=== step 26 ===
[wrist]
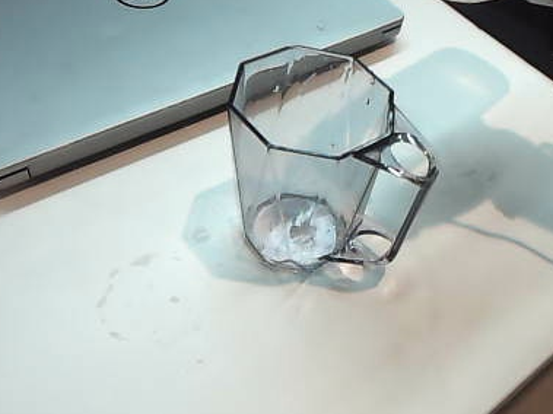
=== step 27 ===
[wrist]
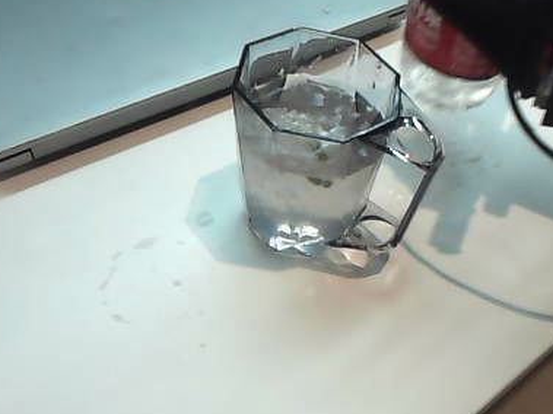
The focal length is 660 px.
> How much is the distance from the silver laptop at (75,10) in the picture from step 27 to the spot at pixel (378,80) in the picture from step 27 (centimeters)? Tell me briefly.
23.4 centimetres
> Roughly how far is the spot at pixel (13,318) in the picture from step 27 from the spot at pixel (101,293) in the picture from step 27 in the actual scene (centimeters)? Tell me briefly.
About 4.1 centimetres.
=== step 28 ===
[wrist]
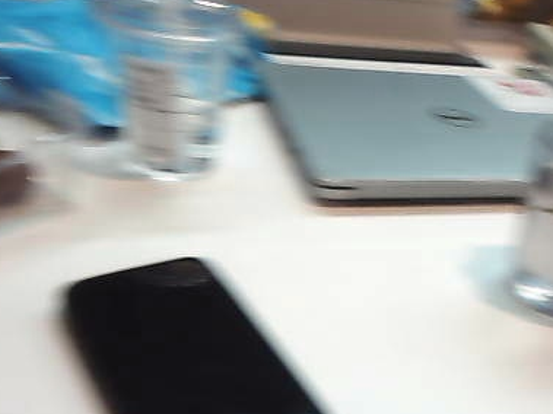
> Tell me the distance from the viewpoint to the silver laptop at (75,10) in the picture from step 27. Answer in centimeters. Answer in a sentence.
Its depth is about 46.3 centimetres.
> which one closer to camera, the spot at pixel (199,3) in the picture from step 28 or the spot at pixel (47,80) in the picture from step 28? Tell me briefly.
the spot at pixel (199,3) in the picture from step 28
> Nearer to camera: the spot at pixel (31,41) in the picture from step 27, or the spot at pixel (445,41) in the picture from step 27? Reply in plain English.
The spot at pixel (445,41) in the picture from step 27, it seems.
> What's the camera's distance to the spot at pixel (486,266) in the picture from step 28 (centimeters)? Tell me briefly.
Approximately 42.3 centimetres.
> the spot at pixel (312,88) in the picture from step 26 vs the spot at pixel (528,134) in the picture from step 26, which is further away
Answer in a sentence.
The spot at pixel (528,134) in the picture from step 26 lies farther out.
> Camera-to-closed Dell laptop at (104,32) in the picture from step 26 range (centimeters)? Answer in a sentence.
The camera is 46.7 centimetres from the closed Dell laptop at (104,32) in the picture from step 26.
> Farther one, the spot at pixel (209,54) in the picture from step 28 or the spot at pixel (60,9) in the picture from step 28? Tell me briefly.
the spot at pixel (60,9) in the picture from step 28
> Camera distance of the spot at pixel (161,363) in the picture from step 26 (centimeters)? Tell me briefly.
Roughly 33.7 centimetres from the viewpoint.
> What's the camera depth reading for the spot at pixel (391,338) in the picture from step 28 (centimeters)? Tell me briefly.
Depth: 35.3 centimetres.
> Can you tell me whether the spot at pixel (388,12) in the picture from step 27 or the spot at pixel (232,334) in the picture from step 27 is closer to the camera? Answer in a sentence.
The spot at pixel (232,334) in the picture from step 27 is in front.
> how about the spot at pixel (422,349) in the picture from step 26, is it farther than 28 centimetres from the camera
Yes
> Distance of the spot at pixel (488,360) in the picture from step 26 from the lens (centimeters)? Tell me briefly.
Maybe 34.6 centimetres.
